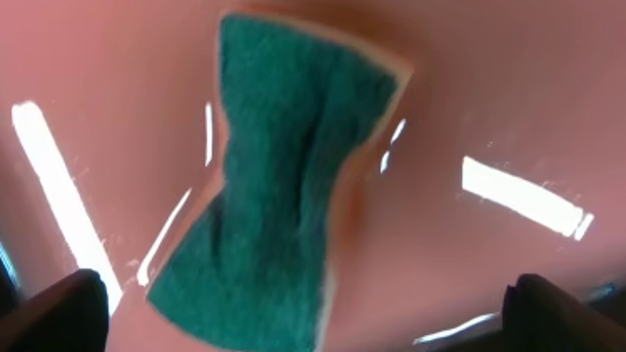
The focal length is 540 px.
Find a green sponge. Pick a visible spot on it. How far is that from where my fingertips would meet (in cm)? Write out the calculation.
Where the fingertips would meet: at (301, 299), depth ≈ 9.5 cm
Green sponge: at (307, 95), depth ≈ 13.2 cm
Forward = object depth − fingertip depth = 13.2 − 9.5 = 3.7 cm
Right of the fingertips ≈ 0.1 cm
Down from the fingertips ≈ -3.7 cm
Straight-line distance = √(forward² + right² + down²) = √(3.7² + 0.1² + (-3.7)²) = 5.2 cm
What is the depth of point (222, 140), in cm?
16.4
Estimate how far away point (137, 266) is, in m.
0.174
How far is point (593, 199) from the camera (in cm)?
15.5
